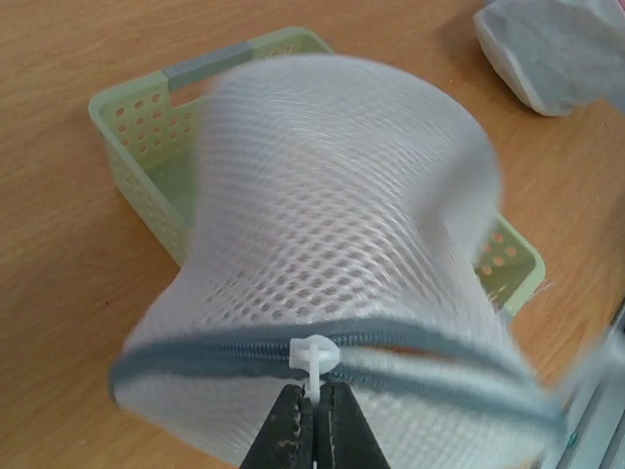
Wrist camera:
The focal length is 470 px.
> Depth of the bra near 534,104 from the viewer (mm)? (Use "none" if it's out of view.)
none
> At which pixel can you see any laundry bag, and how far away, in mm? (Use "none" if it's out of view.)
328,224, 138 millimeters
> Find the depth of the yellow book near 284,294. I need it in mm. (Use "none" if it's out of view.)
none
